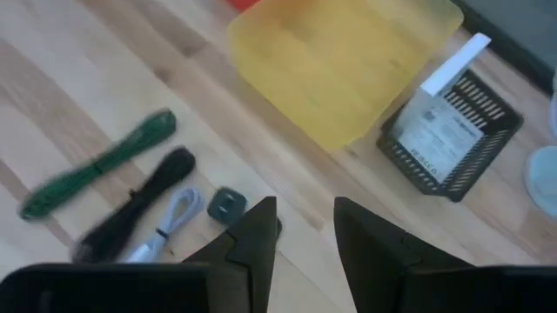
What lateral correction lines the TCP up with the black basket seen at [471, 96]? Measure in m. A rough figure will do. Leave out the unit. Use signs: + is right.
0.24

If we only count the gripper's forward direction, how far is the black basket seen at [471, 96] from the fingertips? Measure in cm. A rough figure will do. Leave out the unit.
27

